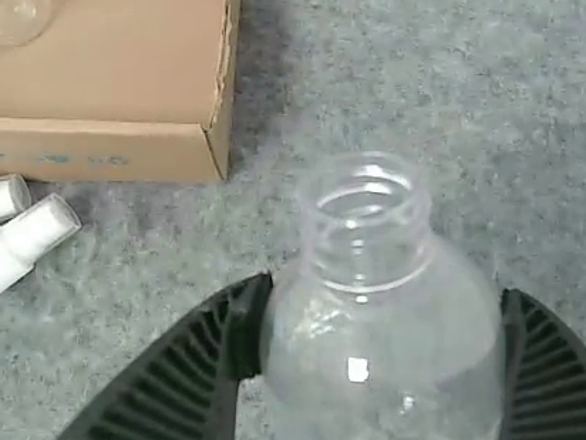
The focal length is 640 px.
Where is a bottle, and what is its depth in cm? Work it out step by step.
Position in the image: (381, 345)
Edge pixels: (260, 345), (502, 345)
Span in the image = 502 - 260 = 242 px
Real span ≈ 4.4 cm
Distance from the camera = focal length × real span / span in the image = 640 × 4.4 / 242 = 11.6 cm
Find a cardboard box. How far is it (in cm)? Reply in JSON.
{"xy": [121, 93], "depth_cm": 29.8}
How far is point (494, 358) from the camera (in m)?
0.114
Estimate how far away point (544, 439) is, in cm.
9.0
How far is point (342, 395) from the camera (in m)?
0.113
